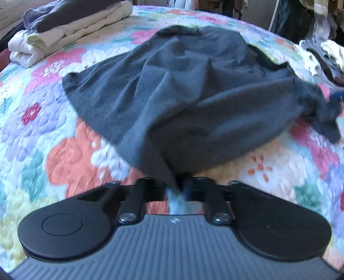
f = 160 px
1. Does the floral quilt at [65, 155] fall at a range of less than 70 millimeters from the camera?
No
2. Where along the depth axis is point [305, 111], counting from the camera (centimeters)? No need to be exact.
21 centimeters
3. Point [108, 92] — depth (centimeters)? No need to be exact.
20 centimeters
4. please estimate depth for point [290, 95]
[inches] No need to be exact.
8 inches
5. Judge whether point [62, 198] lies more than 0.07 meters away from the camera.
Yes
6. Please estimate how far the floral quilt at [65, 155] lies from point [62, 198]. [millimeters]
55 millimeters
